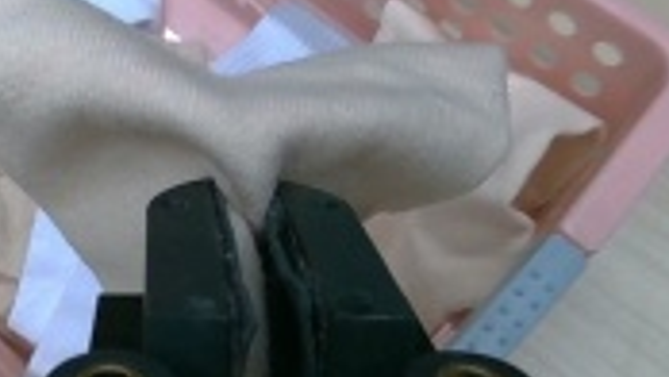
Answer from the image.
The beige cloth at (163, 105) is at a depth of 10.9 centimeters.
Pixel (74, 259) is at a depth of 25.9 centimeters.
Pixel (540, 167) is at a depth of 24.6 centimeters.
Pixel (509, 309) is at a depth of 20.6 centimeters.
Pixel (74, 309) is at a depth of 25.3 centimeters.
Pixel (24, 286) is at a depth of 26.0 centimeters.
